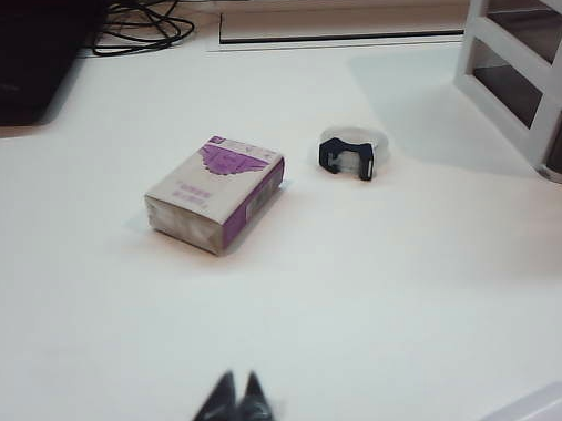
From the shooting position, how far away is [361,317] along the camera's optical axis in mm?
255

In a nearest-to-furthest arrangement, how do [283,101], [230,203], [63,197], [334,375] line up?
[334,375]
[230,203]
[63,197]
[283,101]

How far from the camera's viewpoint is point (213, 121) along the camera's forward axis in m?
0.404

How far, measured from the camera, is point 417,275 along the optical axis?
0.275 meters

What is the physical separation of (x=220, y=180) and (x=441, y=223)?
137 mm

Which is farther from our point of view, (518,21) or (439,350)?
(518,21)

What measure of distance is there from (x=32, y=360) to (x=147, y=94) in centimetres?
26.1

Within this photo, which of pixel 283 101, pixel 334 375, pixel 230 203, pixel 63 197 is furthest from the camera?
pixel 283 101

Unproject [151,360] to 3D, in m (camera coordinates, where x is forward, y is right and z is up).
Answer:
(0.240, -0.060, -0.070)

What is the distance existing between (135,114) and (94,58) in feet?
0.419

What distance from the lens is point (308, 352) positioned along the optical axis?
241mm

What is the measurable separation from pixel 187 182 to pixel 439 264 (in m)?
0.151

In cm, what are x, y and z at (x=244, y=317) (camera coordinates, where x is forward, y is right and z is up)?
(25.7, -1.8, -5.4)

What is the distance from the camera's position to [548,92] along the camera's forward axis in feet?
1.039

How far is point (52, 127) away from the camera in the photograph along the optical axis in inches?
15.73

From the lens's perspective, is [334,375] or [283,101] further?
[283,101]

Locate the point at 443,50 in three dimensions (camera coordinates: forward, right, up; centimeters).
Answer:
(50.0, 16.4, 16.1)

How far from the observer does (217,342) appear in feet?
0.808

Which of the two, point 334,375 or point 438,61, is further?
point 438,61

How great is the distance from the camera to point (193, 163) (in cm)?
31.0

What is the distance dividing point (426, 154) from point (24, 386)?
0.925 ft

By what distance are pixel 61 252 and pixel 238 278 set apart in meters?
0.106

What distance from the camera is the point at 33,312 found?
262 mm
